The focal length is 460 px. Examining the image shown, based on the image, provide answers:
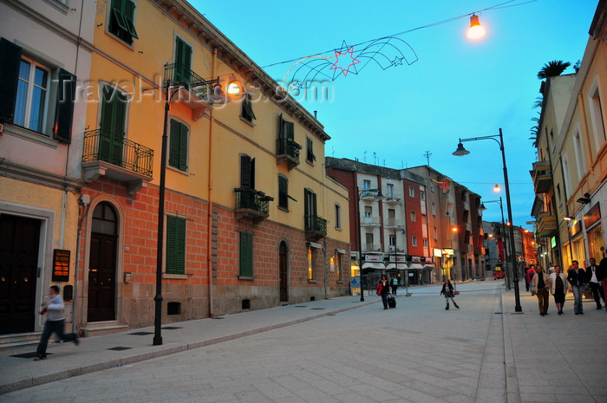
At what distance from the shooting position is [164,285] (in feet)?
51.4

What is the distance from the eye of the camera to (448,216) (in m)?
72.4

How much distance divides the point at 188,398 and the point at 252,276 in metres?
15.4

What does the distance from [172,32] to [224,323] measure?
10684 mm

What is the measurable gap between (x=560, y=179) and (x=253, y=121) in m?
17.3

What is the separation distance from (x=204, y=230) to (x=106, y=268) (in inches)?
200

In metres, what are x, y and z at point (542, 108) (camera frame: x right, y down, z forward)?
(15.59, -6.05, 30.28)

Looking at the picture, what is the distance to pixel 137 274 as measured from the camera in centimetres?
1443

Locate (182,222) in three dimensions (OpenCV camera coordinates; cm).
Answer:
(-440, 76, 1688)

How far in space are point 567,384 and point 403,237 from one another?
5458cm

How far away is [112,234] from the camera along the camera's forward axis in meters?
13.8

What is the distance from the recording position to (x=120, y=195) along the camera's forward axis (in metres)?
14.0

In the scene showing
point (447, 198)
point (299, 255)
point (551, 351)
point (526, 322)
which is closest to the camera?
point (551, 351)

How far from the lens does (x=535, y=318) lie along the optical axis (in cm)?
1497

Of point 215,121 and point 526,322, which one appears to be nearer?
point 526,322

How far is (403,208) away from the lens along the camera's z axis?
197ft

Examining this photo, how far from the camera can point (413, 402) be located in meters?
5.76

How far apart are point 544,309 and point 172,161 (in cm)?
1373

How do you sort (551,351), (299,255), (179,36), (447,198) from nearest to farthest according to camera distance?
1. (551,351)
2. (179,36)
3. (299,255)
4. (447,198)

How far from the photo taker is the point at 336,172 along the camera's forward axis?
5494 centimetres

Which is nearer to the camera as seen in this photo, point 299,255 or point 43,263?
point 43,263

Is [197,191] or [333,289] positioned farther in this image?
[333,289]

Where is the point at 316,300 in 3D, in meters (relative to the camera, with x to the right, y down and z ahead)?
(0.76, 6.01, 28.22)
